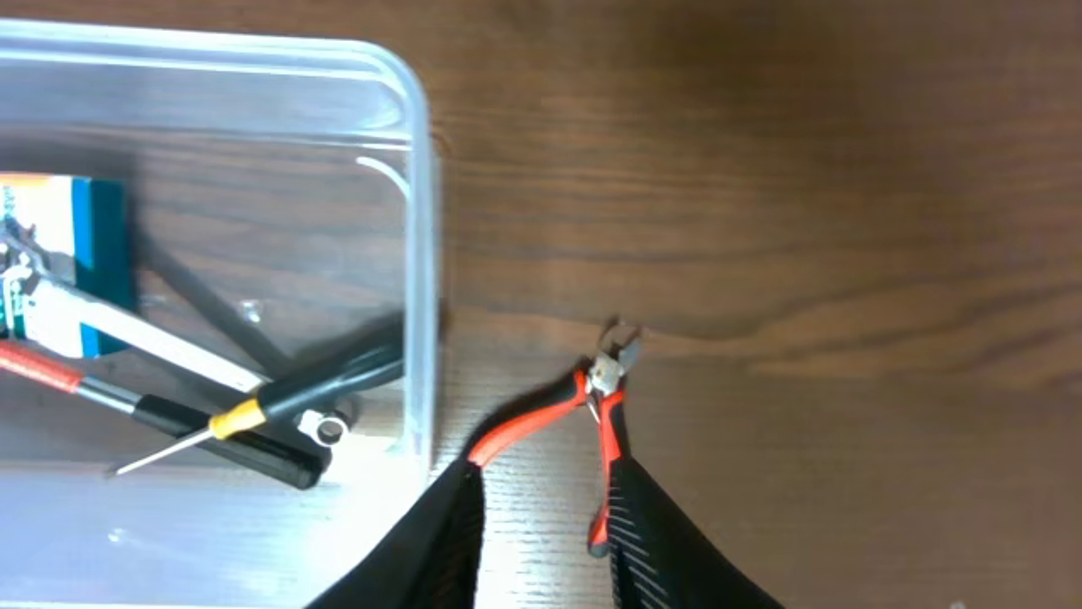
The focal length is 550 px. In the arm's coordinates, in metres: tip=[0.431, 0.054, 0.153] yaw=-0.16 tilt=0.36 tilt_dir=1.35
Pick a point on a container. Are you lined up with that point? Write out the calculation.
Container: pixel (257, 132)
Where the gripper would land: (529, 350)
Offset right in the image ≈ -0.124 m
Offset up in the image ≈ 0.098 m
Image right, in the arm's axes = (cos(yaw), sin(yaw)) = (cos(-0.16), sin(-0.16)) = (0.987, -0.159)
Image up, in the arm's axes = (-sin(yaw), cos(yaw)) = (0.159, 0.987)
Move = offset right × image right + offset up × image up = -0.124 × (0.987, -0.159) + 0.098 × (0.159, 0.987) = (-0.107, 0.116) m
New position = tip + move = (0.431, 0.054) + (-0.107, 0.116) = (0.324, 0.170) m
Length of the move = √((-0.107)² + 0.116²) = 0.158 m
Lined up (within 0.02 m)? 0.158 ≥ 0.02, so no
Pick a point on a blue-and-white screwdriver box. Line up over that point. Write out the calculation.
Blue-and-white screwdriver box: pixel (65, 208)
Where the gripper would land: (529, 350)
Offset right in the image ≈ -0.192 m
Offset up in the image ≈ 0.062 m
Image right, in the arm's axes = (cos(yaw), sin(yaw)) = (cos(-0.16), sin(-0.16)) = (0.987, -0.159)
Image up, in the arm's axes = (-sin(yaw), cos(yaw)) = (0.159, 0.987)
Move = offset right × image right + offset up × image up = -0.192 × (0.987, -0.159) + 0.062 × (0.159, 0.987) = (-0.180, 0.092) m
New position = tip + move = (0.431, 0.054) + (-0.180, 0.092) = (0.251, 0.146) m
Length of the move = √((-0.180)² + 0.092²) = 0.202 m
Lined up already (within 0.02 m)? 0.202 ≥ 0.02, so no
